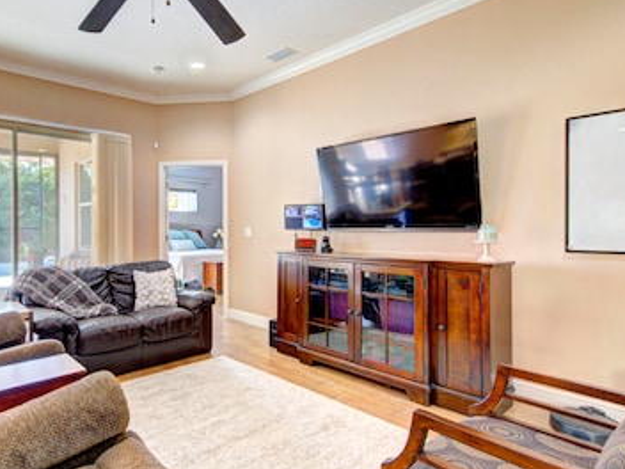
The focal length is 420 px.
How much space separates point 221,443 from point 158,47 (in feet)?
11.2

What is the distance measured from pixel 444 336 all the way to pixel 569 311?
2.43 feet

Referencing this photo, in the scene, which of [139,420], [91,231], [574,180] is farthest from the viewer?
[91,231]

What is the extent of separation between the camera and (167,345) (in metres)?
3.60

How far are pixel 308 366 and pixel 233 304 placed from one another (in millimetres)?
1827

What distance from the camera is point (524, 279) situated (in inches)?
130

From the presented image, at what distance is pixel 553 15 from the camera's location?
312 cm

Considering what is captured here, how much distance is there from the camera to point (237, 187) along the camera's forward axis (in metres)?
5.27

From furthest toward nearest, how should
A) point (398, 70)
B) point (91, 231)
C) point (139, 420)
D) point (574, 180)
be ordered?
point (91, 231), point (398, 70), point (574, 180), point (139, 420)

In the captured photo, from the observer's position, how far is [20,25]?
3038 millimetres

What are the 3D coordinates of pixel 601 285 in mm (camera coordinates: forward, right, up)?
(3039, 1663, -291)

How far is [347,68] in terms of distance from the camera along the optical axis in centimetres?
418

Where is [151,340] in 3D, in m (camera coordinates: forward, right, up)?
(3.45, -1.41, -0.91)

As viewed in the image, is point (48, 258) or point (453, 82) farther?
point (48, 258)

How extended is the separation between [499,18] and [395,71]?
0.82 meters

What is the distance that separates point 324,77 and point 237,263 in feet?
7.97

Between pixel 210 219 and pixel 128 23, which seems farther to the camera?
pixel 210 219

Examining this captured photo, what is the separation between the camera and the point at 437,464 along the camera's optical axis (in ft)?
4.59

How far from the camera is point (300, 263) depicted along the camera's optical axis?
156 inches

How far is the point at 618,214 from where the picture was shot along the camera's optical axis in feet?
9.66

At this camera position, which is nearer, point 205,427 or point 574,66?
point 205,427

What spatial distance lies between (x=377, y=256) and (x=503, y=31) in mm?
1838

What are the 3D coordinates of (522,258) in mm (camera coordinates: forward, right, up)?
(3293, 1354, -149)
